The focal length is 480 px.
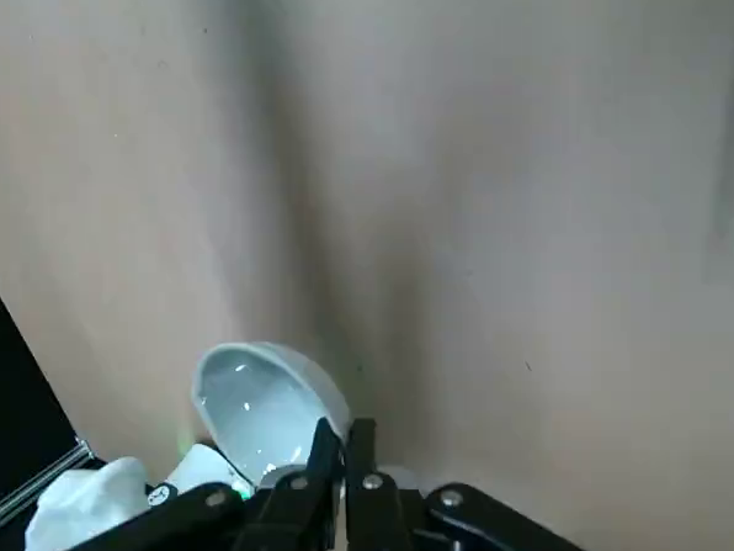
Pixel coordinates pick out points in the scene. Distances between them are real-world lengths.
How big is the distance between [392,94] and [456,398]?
0.31m

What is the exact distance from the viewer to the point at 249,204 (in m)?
0.54

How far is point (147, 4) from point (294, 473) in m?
0.55

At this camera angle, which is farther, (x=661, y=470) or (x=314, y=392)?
(x=661, y=470)

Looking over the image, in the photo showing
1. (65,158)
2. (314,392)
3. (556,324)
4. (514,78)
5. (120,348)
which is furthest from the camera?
(120,348)

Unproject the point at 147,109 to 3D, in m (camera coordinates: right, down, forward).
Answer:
(-0.260, -0.197, 0.567)

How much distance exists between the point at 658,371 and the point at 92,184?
743 millimetres

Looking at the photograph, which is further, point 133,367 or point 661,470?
point 133,367

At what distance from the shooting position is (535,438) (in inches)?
18.70

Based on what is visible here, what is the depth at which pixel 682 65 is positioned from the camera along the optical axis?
0.950 ft

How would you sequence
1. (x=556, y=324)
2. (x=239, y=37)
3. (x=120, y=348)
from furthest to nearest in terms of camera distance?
1. (x=120, y=348)
2. (x=239, y=37)
3. (x=556, y=324)

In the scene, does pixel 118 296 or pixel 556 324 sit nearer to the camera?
pixel 556 324

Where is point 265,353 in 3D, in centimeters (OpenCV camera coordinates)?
(-3.3, 2.6, 15.8)

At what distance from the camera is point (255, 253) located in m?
0.57

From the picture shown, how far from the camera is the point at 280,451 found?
0.575 ft

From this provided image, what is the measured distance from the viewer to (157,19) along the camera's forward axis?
1.634 ft

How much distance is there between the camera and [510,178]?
0.38 metres

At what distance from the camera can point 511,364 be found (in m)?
0.45

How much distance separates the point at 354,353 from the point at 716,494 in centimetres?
36.6

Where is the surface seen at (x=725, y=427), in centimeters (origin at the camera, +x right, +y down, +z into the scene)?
(28.6, 12.1, 37.1)

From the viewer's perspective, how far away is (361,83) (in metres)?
0.41

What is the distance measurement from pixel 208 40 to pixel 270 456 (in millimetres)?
440

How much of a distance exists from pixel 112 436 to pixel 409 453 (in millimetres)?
864
